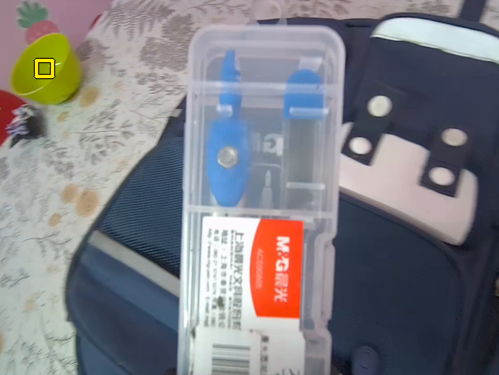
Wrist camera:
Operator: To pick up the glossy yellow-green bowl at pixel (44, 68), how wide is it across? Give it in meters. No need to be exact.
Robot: 0.11 meters.
